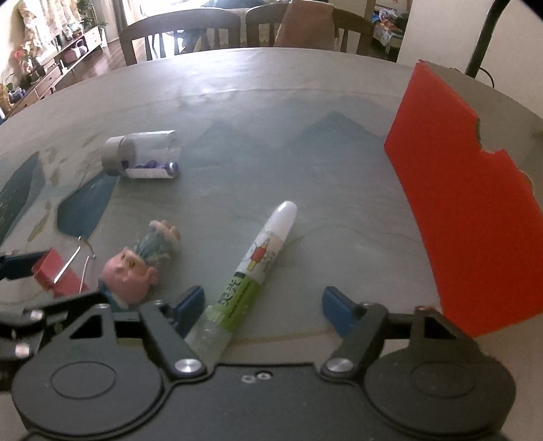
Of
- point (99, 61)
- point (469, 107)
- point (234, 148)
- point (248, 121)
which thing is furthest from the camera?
point (99, 61)

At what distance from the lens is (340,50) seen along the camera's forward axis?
2.452 feet

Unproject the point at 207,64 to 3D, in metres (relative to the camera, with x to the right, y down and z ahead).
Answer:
(-0.097, -0.244, 0.339)

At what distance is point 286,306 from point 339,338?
39mm

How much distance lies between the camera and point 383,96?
30.5cm

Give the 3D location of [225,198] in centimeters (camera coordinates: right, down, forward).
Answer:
(-3.5, -1.7, 19.6)

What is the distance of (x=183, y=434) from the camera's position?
0.108 feet

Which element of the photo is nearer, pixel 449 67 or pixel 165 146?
pixel 165 146

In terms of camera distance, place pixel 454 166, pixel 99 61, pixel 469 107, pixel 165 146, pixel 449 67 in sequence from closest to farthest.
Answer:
pixel 469 107
pixel 454 166
pixel 165 146
pixel 449 67
pixel 99 61

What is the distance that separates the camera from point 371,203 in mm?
199

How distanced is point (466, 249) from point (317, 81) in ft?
0.929

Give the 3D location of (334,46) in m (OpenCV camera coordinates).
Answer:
(0.220, -0.603, 0.723)

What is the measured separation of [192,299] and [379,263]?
128 millimetres

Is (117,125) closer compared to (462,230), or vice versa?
(462,230)

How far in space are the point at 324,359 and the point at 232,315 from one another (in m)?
0.062

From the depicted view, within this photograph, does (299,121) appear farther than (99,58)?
No

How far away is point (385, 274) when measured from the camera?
16.5cm

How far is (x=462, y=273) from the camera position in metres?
0.131

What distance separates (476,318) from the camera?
0.365 ft

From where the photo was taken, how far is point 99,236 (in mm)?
173

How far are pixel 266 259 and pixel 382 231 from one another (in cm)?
9.5

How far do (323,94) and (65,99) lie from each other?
0.444 m

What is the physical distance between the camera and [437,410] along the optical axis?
0.109 ft
